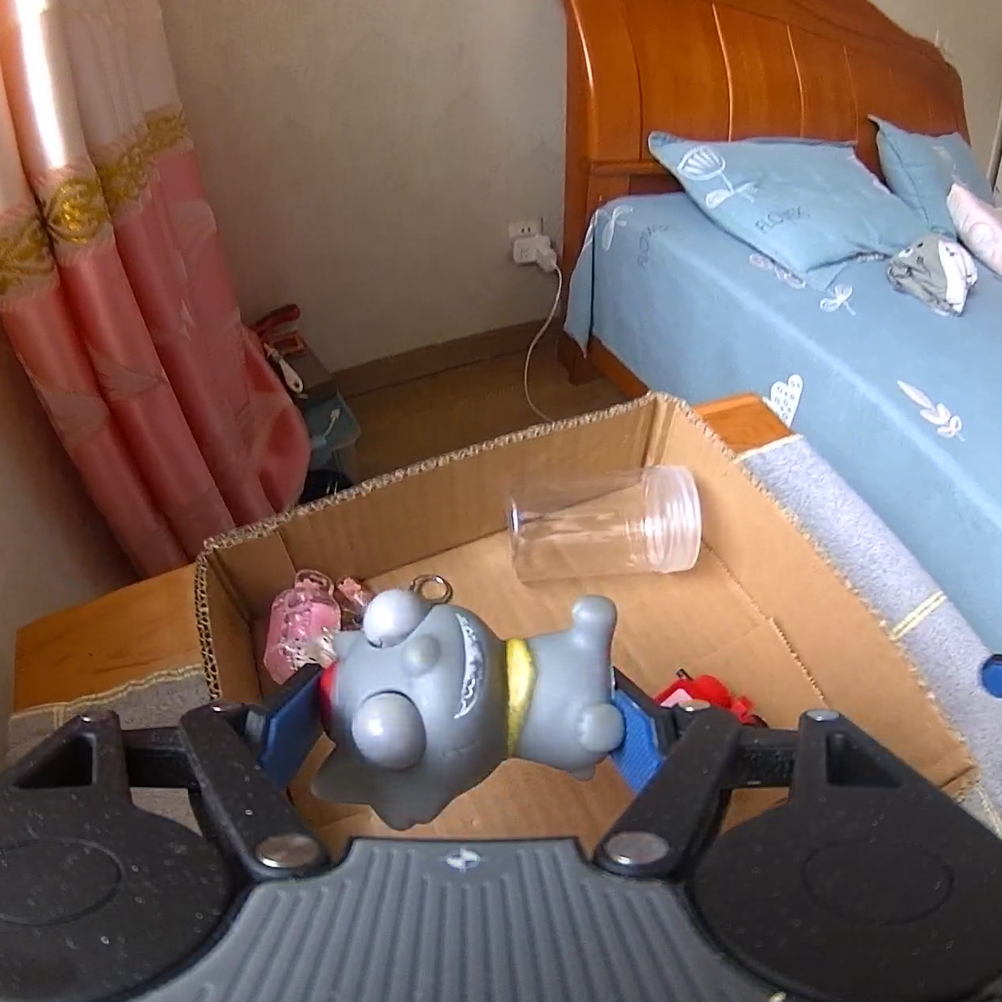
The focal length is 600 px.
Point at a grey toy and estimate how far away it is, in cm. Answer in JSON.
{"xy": [426, 699], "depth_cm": 11.5}
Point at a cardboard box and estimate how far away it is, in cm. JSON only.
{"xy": [763, 613], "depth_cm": 27.5}
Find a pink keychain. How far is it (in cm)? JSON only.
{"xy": [302, 613], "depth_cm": 25.6}
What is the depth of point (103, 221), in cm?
33.9
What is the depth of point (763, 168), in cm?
91.1
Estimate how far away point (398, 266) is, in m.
1.167
